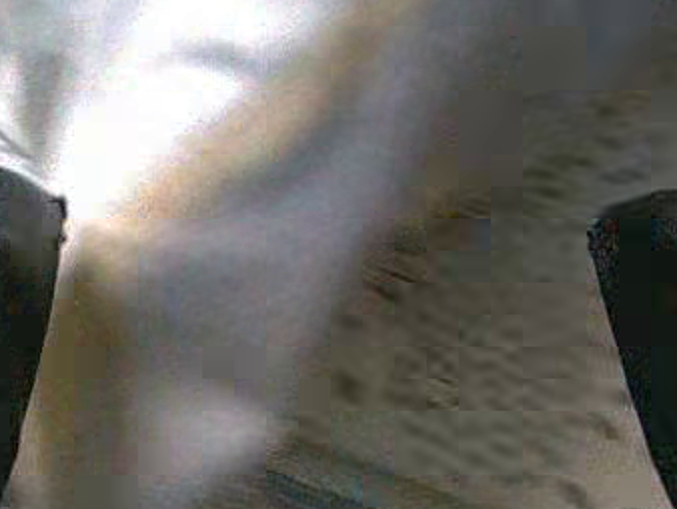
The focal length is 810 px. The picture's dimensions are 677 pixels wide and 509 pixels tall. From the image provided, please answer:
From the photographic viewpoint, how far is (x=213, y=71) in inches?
3.47

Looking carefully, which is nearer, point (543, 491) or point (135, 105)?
point (135, 105)

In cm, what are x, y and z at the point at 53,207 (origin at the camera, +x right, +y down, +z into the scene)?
(-3.2, -0.5, 9.0)

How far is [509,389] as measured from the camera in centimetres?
22.9

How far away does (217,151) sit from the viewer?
0.09 meters

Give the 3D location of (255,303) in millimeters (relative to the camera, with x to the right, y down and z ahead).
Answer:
(-10, 6, 94)

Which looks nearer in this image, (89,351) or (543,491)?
(89,351)

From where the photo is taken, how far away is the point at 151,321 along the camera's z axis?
0.09 m

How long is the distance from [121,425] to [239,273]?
28 millimetres

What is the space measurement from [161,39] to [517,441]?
162 millimetres

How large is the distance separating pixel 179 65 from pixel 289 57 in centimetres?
1.4

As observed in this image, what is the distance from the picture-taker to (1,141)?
219mm

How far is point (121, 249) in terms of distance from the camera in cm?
9.1

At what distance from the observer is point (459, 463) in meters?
0.21

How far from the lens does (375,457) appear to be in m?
0.21

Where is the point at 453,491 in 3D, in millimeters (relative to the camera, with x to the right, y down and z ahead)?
(28, 57, 208)

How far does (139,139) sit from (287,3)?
0.02m

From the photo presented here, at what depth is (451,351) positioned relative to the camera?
0.23 metres

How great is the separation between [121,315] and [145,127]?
0.02 m
